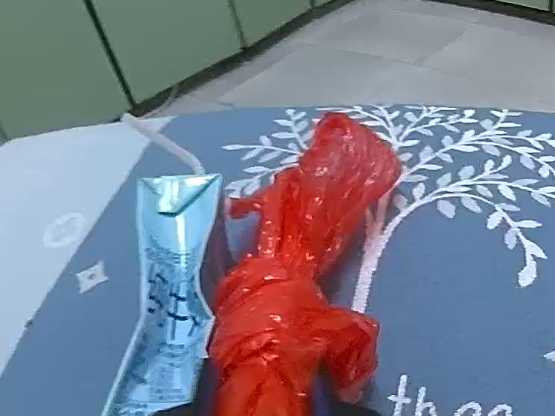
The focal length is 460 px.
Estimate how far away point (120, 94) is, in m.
1.459
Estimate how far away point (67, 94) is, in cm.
132.9
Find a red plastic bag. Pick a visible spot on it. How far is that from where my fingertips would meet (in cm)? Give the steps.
Where the fingertips would meet: pixel (266, 380), depth ≈ 12.9 cm
Red plastic bag: pixel (277, 326), depth ≈ 12.7 cm
Forward = object depth − fingertip depth = 12.7 − 12.9 = -0.2 cm
Right of the fingertips ≈ 0.3 cm
Down from the fingertips ≈ -1.6 cm
Total distance = √(forward² + right² + down²) = √((-0.2)² + 0.3² + (-1.6)²) = 1.6 cm
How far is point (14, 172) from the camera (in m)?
0.369
